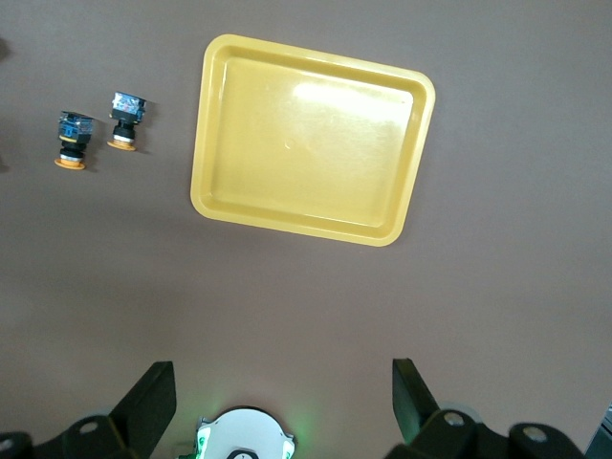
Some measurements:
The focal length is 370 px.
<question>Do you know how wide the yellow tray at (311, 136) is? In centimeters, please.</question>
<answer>32.7</answer>
